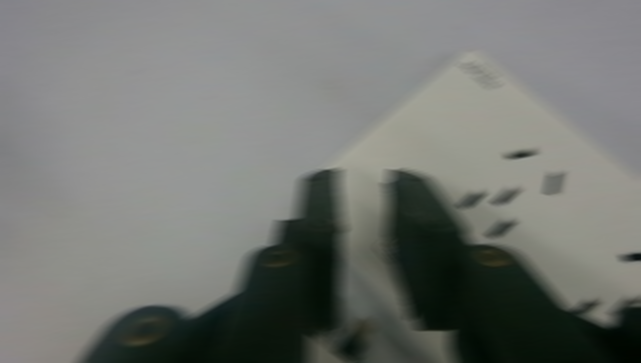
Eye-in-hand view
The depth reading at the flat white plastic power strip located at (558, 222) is 110 millimeters.
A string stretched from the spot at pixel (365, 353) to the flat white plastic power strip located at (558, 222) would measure 79 millimeters.
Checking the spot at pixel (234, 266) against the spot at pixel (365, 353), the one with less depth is the spot at pixel (365, 353).
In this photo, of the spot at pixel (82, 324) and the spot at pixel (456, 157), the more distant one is the spot at pixel (82, 324).
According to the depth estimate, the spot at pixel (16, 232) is 183 millimeters from the camera.
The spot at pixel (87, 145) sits 191 millimeters from the camera.
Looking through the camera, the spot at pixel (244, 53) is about 188 millimeters away.
